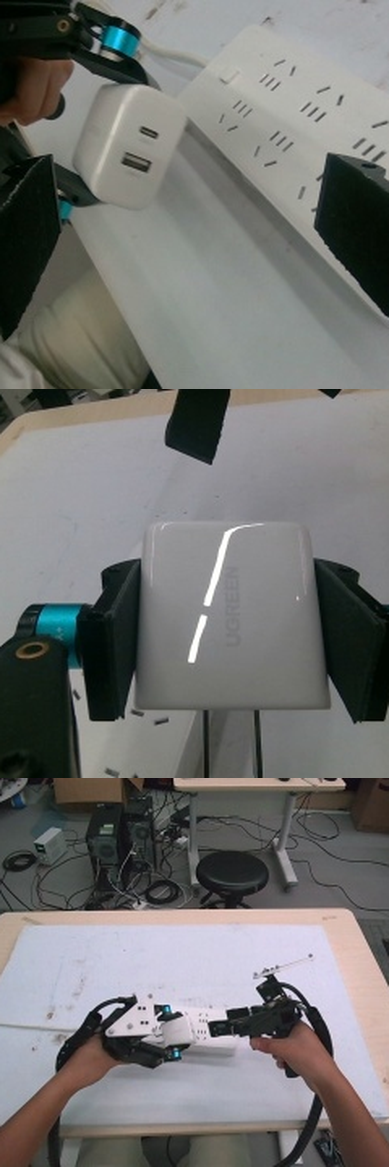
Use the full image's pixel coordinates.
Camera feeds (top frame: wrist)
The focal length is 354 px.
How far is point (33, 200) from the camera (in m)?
0.10
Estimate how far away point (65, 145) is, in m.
0.41
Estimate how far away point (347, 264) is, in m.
0.10
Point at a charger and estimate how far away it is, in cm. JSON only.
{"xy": [130, 150], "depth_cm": 13.8}
